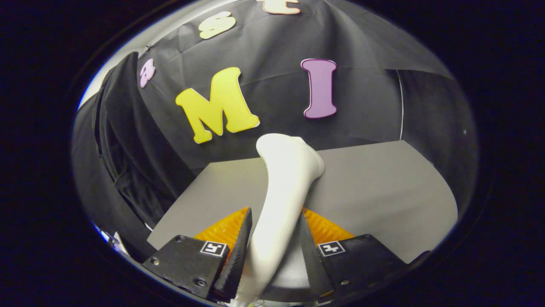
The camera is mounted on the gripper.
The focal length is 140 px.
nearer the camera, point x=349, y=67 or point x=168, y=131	Point x=349, y=67
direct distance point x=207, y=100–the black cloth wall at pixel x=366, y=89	75.4 centimeters
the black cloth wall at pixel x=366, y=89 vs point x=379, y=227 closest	Point x=379, y=227
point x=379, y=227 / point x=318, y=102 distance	58.6 centimeters
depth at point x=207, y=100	57.6 centimeters
